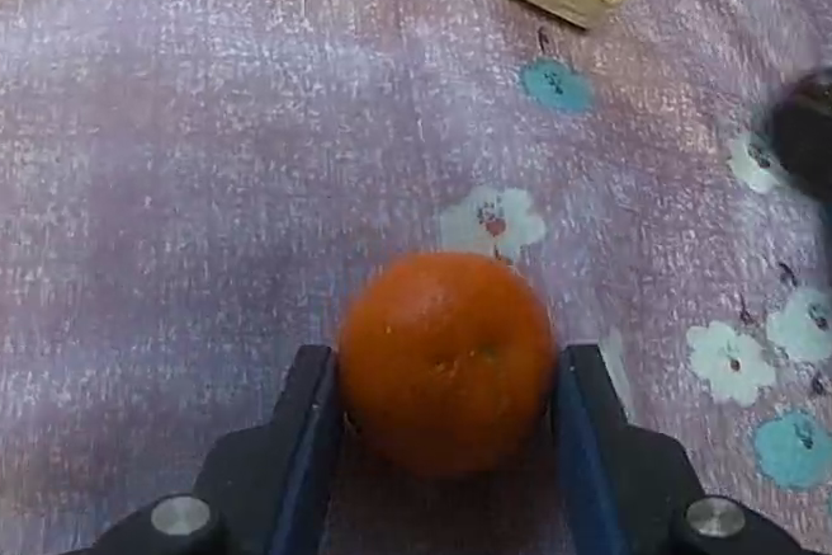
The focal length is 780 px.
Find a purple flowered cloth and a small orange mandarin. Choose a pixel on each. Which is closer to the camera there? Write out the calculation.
Purple flowered cloth: pixel (152, 117), depth ~ 14.1 cm
Small orange mandarin: pixel (447, 361), depth ~ 10.6 cm
Depths: 10.6 < 14.1
Closer to the camera: small orange mandarin
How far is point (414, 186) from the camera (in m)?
0.15
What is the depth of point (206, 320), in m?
0.13
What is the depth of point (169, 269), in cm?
12.9
